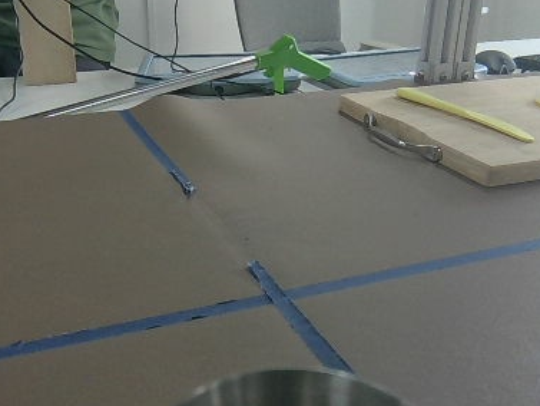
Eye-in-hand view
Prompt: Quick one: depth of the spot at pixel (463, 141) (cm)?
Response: 56.1 centimeters

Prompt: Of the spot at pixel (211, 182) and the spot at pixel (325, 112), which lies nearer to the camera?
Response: the spot at pixel (211, 182)

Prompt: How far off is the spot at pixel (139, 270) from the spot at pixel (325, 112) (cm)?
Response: 36.5 centimeters

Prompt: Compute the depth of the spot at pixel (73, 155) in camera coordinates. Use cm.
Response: 56.0 centimeters

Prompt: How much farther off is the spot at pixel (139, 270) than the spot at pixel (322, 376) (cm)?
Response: 17.7 centimeters

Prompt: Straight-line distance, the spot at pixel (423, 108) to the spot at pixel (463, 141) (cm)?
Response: 10.0 centimeters

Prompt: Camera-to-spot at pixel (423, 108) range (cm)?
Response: 65.2 centimeters

